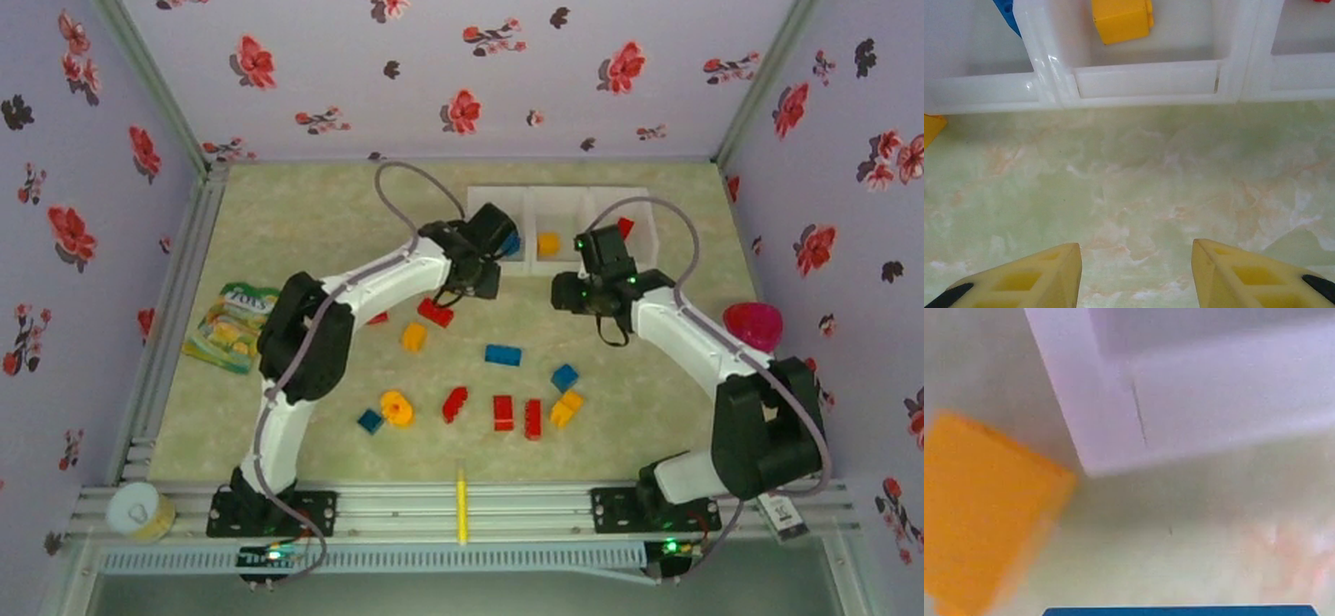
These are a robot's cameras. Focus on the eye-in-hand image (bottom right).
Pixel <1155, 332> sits 15.6 cm from the camera.
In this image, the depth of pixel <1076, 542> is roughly 15.7 cm.
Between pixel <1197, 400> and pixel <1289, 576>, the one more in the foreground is pixel <1197, 400>.
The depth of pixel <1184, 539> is 15.5 cm.
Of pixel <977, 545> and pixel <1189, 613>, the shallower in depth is pixel <1189, 613>.
